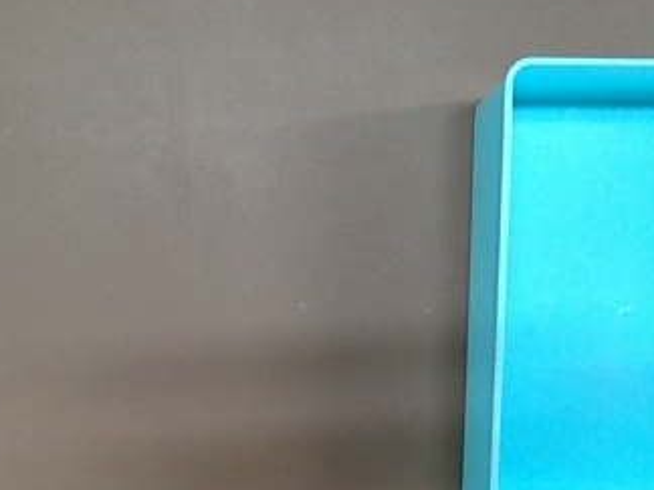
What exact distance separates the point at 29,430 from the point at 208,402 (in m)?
0.133

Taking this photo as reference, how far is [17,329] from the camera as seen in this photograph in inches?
21.28

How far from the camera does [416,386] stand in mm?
564

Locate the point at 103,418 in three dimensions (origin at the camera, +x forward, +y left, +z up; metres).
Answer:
(0.549, 0.162, -0.126)

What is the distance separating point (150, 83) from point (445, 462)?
0.342 m

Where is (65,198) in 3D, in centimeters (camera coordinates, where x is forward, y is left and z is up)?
(53.8, 18.3, 3.3)

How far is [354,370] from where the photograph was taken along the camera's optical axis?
0.560 m

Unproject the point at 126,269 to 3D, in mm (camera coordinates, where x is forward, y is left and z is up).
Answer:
(544, 142, -17)

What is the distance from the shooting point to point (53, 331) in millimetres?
543

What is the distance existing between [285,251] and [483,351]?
15.1 cm

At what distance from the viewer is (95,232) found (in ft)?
1.775

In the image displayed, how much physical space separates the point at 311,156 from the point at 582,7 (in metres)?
0.209

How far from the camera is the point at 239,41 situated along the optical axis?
0.541 meters

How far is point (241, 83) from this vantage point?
543mm

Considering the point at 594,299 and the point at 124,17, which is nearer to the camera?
the point at 124,17

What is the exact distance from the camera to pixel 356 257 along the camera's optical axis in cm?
55.6

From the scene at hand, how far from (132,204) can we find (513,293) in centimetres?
27.6

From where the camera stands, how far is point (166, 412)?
0.552 m

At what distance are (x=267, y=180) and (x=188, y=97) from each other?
78 mm
